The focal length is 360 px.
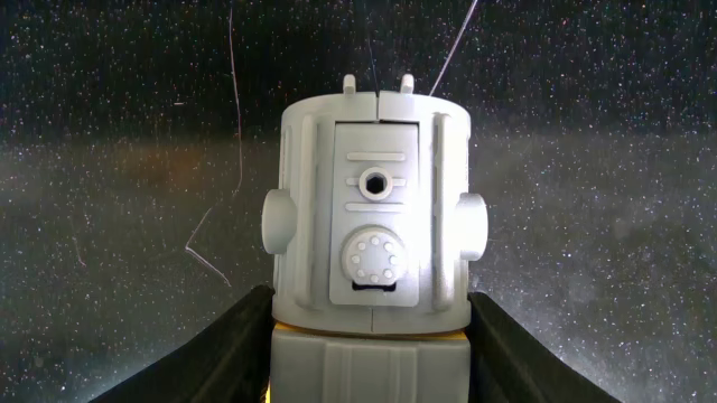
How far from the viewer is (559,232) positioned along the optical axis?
5.50 inches

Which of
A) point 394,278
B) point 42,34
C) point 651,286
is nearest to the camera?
point 394,278

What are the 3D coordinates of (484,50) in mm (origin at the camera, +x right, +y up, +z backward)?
(56, 63, -151)

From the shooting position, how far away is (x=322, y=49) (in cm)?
15.2

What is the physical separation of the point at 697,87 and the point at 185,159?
0.210m

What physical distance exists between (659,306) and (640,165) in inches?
2.14

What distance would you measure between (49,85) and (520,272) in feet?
0.683

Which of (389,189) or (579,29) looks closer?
(389,189)

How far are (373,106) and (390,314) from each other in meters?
0.044

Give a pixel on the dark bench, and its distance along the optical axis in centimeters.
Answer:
(112, 168), 14.7 centimeters

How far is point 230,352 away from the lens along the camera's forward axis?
0.063 meters

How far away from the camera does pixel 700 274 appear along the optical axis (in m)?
0.136

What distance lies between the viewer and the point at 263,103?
150 mm

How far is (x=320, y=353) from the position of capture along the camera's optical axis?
73 millimetres

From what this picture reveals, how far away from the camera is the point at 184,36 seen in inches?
6.09

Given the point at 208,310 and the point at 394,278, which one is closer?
the point at 394,278

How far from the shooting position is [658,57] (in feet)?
0.488

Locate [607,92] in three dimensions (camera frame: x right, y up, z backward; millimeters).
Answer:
(105, 45, -147)
